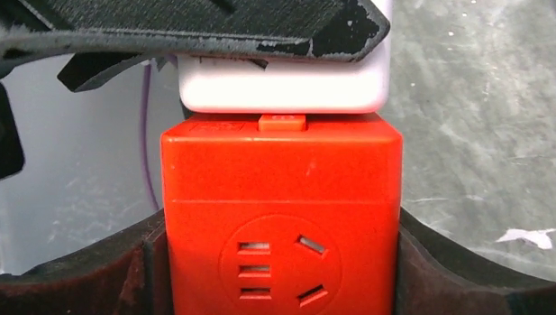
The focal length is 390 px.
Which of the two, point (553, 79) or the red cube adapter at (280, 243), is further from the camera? point (553, 79)
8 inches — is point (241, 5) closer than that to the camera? yes
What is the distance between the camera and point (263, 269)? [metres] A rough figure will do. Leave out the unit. 0.10
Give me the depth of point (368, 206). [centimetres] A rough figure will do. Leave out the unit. 9
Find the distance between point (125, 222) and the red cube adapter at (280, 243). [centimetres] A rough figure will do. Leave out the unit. 38
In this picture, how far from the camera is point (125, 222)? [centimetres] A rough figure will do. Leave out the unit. 44
